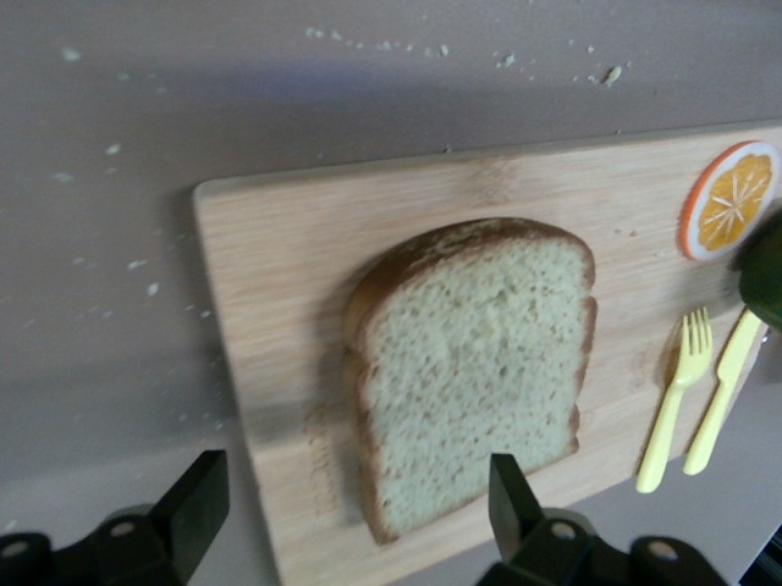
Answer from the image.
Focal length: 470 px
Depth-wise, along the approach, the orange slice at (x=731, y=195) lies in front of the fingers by 6.3 centimetres.
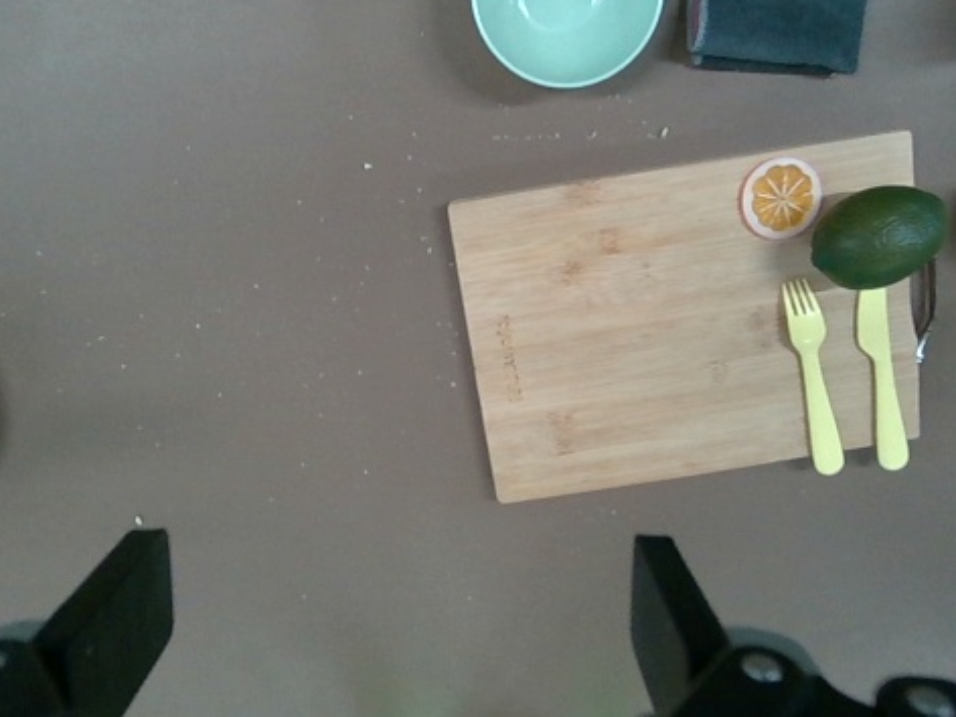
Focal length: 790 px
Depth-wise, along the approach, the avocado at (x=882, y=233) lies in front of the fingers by 33.8 centimetres.
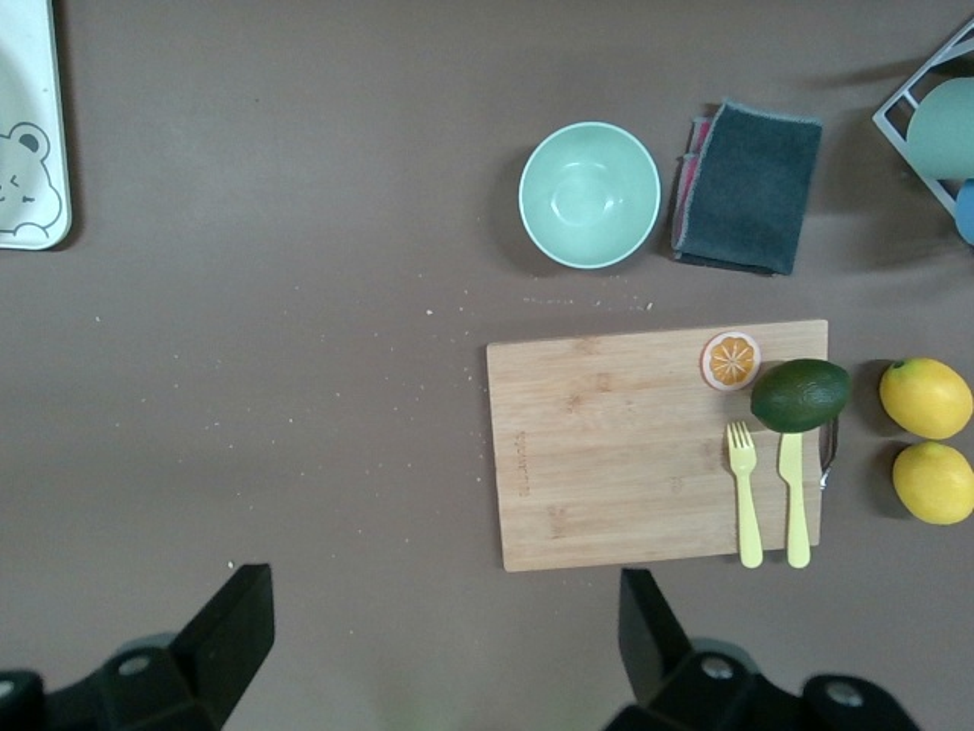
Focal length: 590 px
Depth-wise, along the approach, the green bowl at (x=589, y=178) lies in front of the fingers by 39.1 centimetres.
